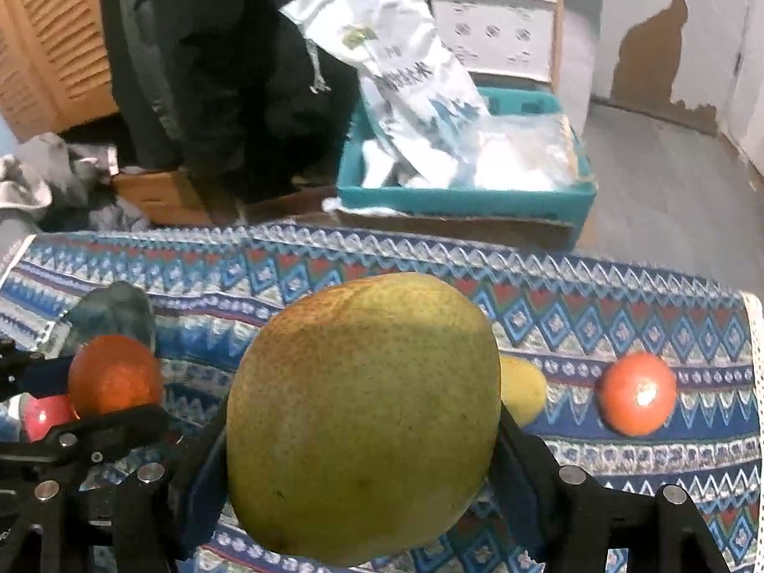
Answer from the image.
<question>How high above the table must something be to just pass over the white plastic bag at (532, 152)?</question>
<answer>4.9 cm</answer>
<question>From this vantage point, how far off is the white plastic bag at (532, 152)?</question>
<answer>45.1 cm</answer>
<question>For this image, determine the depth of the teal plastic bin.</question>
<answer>44.2 cm</answer>
